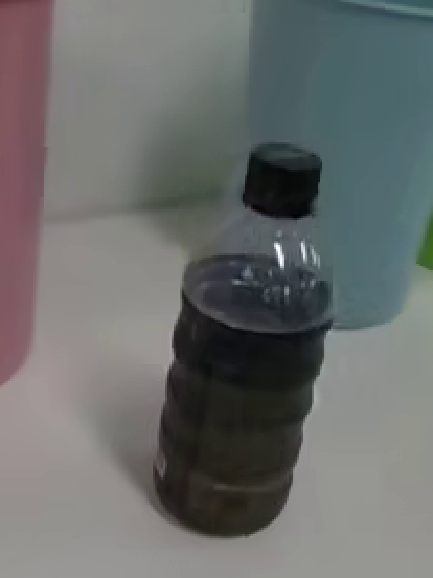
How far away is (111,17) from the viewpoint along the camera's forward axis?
60.8 cm

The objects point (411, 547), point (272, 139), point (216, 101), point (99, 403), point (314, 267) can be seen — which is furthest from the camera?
point (216, 101)

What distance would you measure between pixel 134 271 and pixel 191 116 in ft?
0.51

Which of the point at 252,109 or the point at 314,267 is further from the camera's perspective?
the point at 252,109

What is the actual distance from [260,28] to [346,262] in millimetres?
163

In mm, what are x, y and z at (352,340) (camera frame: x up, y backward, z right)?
(-36, -575, 95)

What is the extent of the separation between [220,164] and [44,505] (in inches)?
16.22

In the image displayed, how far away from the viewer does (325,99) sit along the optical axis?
502 millimetres

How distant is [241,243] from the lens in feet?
1.12

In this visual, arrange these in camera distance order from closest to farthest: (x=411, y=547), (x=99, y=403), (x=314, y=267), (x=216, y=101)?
(x=314, y=267)
(x=411, y=547)
(x=99, y=403)
(x=216, y=101)

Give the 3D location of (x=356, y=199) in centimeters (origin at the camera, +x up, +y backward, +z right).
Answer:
(5.8, -53.2, 9.0)

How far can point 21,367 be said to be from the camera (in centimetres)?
49.3

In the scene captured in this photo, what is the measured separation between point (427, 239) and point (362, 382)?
19.9cm

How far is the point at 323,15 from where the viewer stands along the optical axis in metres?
0.48

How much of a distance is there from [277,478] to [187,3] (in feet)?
1.31

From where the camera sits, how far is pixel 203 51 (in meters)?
0.66

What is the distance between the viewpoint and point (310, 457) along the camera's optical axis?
45.5 cm

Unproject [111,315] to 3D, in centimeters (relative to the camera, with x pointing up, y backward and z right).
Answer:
(-1.8, -55.9, -7.1)

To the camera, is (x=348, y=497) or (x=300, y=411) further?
(x=348, y=497)

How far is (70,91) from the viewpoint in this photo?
24.47 inches

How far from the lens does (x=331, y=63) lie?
19.34 inches

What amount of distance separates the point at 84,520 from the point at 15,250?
14.7 centimetres

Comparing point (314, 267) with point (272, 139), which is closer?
point (314, 267)
